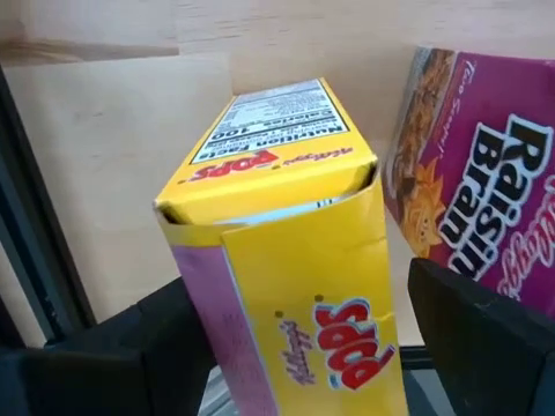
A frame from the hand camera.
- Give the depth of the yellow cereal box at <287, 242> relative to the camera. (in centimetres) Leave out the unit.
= 6.7
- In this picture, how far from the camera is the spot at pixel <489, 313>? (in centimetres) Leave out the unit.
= 7.1
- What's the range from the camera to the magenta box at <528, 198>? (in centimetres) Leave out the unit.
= 8.6
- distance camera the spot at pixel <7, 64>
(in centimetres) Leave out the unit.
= 17.8
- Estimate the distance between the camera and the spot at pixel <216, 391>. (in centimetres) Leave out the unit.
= 22.9
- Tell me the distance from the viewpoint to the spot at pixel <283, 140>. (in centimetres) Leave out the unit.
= 8.7
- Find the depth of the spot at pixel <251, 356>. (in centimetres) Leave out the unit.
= 8.0
